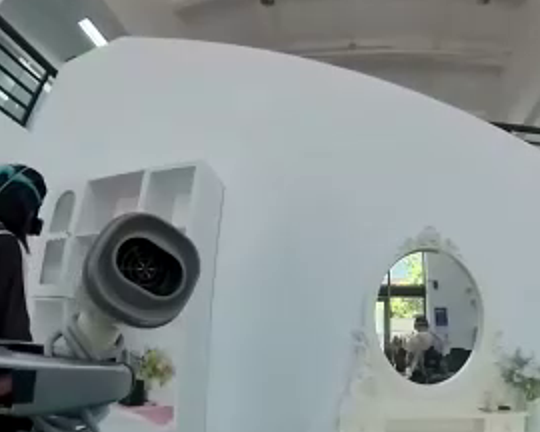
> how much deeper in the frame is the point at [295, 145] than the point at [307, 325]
0.39 m
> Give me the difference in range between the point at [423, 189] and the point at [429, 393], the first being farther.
0.38 m
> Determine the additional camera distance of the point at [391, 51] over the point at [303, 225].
3.40 m
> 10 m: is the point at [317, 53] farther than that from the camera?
nope
